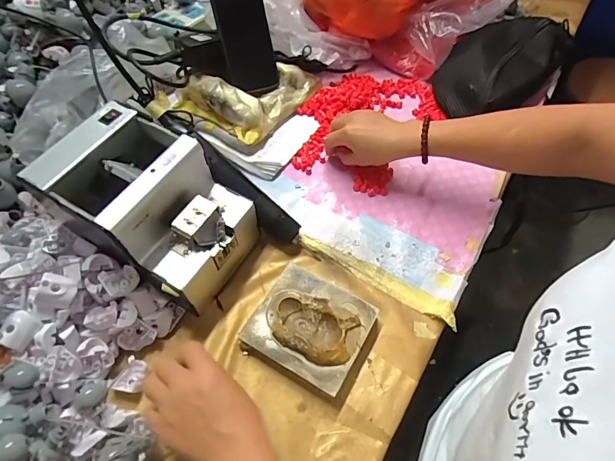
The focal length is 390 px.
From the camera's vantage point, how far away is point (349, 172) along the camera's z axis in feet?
1.784

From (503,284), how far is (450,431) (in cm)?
106.1

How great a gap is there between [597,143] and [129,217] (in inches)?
17.58

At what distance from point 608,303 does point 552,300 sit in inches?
1.35

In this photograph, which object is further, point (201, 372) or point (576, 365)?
point (201, 372)

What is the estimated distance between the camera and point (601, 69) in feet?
4.173

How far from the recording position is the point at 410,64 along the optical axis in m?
0.665

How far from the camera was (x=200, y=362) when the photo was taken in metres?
0.337

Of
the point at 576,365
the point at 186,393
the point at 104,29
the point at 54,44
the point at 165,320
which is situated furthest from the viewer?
the point at 54,44

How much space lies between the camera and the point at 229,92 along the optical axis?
56.3 centimetres

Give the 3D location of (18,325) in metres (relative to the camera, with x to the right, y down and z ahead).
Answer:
(-0.269, 0.088, 0.361)

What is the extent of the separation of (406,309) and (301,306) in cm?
12.2

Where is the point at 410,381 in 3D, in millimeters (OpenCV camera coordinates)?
(107, 158, 401)

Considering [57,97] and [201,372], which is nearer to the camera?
[201,372]

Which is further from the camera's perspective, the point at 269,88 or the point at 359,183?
the point at 269,88

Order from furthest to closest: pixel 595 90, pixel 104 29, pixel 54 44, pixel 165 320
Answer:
pixel 595 90
pixel 54 44
pixel 104 29
pixel 165 320

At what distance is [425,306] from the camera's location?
44.2 cm

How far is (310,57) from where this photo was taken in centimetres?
63.5

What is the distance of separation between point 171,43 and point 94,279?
0.476 metres

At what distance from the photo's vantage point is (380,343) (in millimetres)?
422

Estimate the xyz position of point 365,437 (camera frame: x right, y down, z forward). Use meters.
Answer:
(0.056, 0.202, 0.375)

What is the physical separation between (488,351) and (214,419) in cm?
109.7

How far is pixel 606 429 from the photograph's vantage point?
6.26 inches
